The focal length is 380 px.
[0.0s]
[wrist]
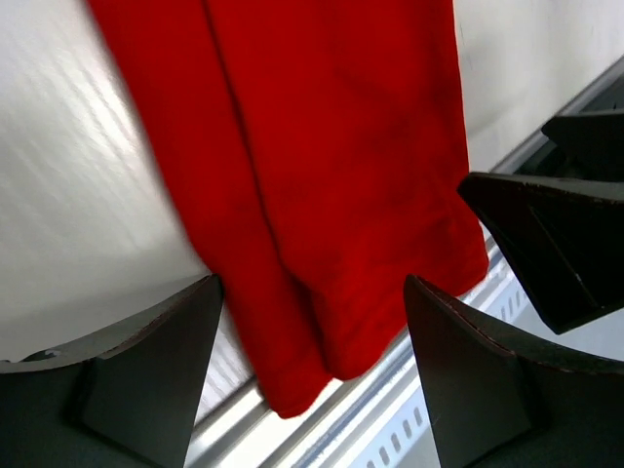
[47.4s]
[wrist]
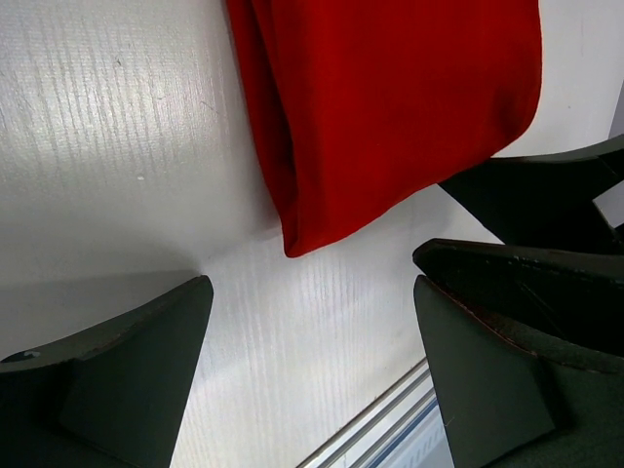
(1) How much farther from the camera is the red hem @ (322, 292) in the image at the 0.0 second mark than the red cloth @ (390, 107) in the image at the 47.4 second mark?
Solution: 1in.
